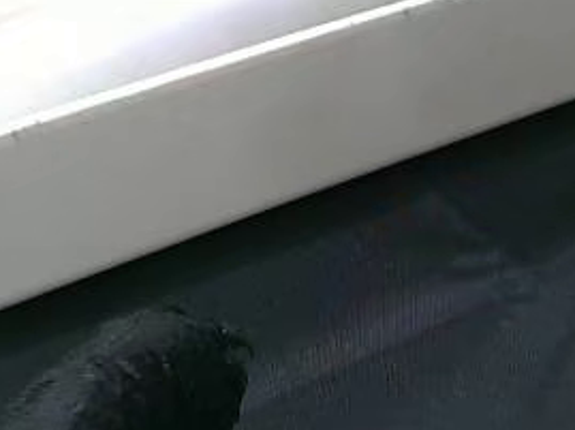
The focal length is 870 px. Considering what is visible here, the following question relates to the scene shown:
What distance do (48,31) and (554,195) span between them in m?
0.111

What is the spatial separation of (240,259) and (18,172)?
50 millimetres

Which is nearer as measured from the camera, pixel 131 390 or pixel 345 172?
pixel 131 390

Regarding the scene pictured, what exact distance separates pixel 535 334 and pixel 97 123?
8.9 centimetres

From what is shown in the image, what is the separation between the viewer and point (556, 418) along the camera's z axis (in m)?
0.149

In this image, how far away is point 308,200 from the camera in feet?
0.663

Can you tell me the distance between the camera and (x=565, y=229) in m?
0.183

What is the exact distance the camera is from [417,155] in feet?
0.682

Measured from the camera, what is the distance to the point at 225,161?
169 mm

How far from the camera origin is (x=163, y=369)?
0.081 meters

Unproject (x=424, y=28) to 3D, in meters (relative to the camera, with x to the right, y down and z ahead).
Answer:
(0.026, -0.036, 0.168)

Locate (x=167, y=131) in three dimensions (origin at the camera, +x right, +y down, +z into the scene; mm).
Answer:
(-21, -14, 162)

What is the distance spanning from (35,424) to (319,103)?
0.353ft

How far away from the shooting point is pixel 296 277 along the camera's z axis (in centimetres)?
18.5

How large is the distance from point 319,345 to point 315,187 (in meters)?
0.034

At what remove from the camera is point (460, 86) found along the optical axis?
0.179 m

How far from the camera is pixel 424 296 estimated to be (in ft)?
0.577

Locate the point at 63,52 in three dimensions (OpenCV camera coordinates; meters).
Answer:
(-0.042, -0.031, 0.179)

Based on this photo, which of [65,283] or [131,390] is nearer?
[131,390]

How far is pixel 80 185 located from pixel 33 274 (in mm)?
25

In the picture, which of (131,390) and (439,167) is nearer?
(131,390)
